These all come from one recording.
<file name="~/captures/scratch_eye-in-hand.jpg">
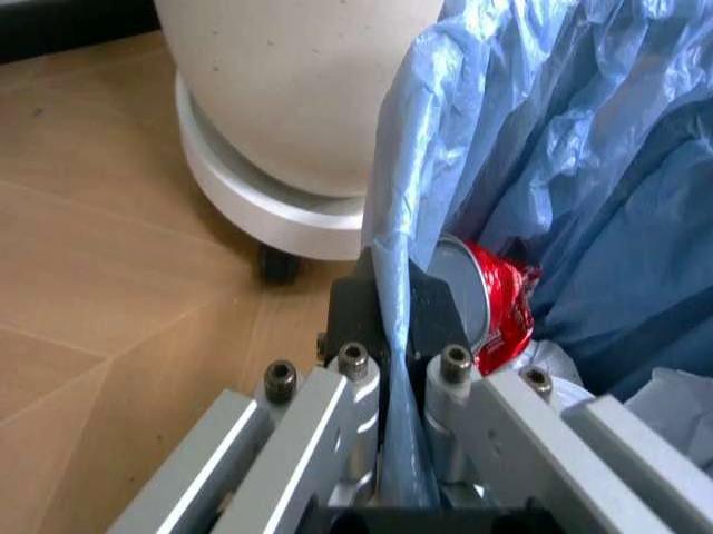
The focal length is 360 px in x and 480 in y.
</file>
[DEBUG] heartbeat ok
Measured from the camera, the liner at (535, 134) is 18.9 centimetres away.
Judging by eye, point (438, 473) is 9.6 centimetres from the camera.
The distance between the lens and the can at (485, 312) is 18.3 centimetres.
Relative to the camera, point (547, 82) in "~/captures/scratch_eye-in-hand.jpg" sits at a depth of 16.9 centimetres.
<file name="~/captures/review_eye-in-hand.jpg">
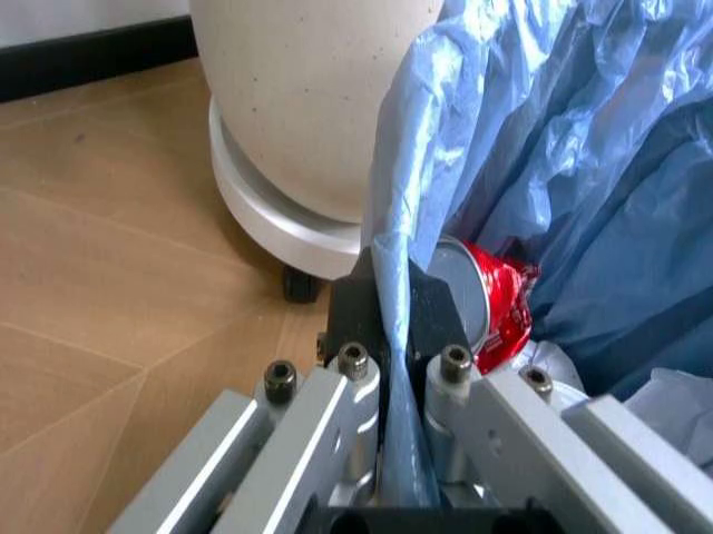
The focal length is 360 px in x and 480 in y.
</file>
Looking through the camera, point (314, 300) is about 50.0 centimetres away.
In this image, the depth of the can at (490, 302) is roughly 18.4 centimetres.
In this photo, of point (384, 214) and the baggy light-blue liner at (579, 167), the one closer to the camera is point (384, 214).
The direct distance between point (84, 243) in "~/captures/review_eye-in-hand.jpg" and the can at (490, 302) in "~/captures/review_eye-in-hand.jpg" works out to 52.7 centimetres.
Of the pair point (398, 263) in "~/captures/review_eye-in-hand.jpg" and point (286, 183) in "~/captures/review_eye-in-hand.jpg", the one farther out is point (286, 183) in "~/captures/review_eye-in-hand.jpg".
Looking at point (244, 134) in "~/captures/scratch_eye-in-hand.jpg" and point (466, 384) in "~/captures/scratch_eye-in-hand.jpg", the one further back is point (244, 134) in "~/captures/scratch_eye-in-hand.jpg".
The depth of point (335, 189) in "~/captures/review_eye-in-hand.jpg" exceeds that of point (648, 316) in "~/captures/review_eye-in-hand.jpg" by 15.2 centimetres.
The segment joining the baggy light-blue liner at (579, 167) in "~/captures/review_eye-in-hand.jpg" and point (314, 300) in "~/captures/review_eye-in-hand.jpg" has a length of 36.2 centimetres.
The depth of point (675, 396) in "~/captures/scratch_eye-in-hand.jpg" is 19.4 centimetres.
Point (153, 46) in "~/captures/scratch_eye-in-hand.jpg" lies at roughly 62.6 centimetres from the camera.
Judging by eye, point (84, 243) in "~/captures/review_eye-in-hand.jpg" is 48.2 centimetres from the camera.
